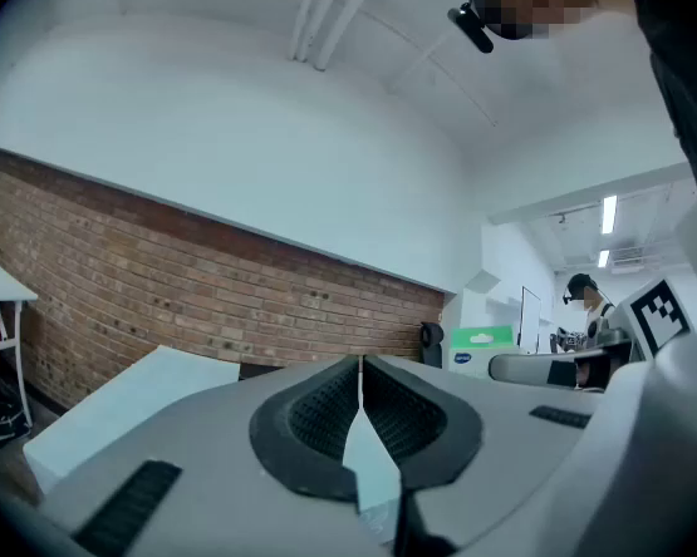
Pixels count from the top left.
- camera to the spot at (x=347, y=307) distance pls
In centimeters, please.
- Around 115.8 centimeters
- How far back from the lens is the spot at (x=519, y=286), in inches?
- Around 87.6 inches
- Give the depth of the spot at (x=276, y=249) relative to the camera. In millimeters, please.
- Around 981 millimeters
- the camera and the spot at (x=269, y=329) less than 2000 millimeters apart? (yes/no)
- Yes
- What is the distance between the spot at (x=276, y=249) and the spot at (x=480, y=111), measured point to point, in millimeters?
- Around 2352 millimeters
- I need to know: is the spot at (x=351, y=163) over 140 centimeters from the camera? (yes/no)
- No
